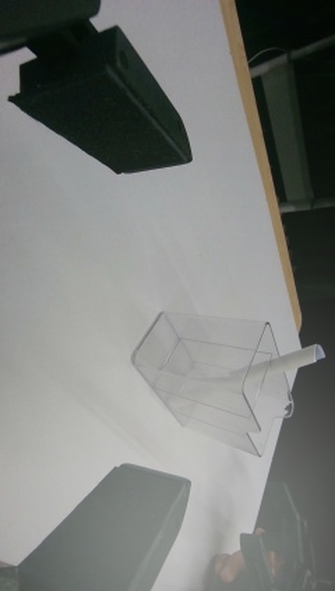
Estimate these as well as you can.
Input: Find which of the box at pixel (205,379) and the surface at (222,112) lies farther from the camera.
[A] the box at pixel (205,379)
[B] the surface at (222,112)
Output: B
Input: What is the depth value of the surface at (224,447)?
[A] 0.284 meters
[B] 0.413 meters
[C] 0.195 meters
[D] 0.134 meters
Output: B
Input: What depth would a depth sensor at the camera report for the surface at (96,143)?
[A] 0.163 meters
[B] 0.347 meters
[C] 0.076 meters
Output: C
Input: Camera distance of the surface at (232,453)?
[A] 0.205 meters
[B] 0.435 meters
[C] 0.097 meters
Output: B
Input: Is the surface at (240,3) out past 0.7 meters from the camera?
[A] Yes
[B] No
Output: A
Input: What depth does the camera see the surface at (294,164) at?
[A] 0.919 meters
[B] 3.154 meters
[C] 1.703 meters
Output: C
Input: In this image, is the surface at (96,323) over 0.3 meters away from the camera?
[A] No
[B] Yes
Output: A
